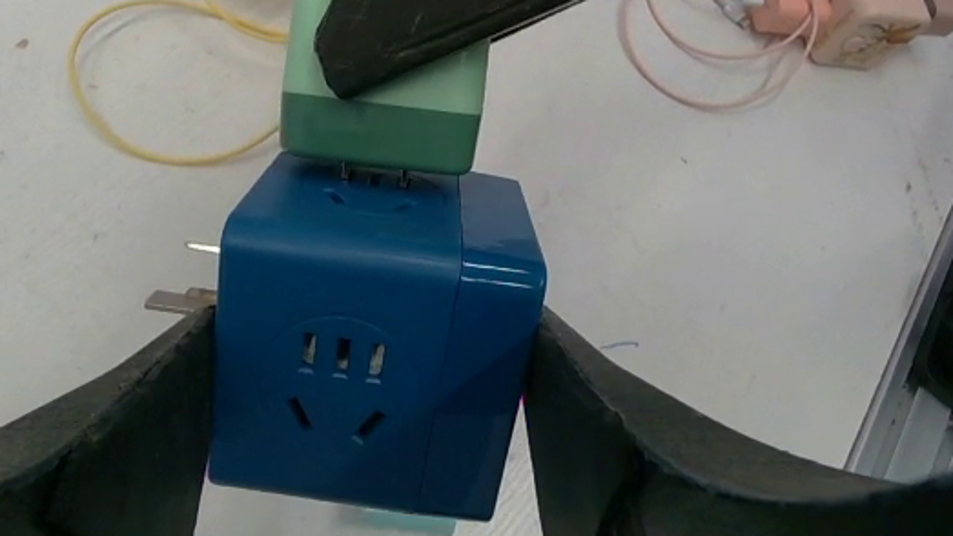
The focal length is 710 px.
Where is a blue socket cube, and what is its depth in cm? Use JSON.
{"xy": [368, 341], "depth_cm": 12.7}
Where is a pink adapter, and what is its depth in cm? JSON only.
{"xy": [868, 4], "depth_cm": 46.5}
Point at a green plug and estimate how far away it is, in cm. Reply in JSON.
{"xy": [394, 113], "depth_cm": 13.6}
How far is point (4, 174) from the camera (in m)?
0.36
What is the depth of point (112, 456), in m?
0.09
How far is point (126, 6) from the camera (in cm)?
40.7
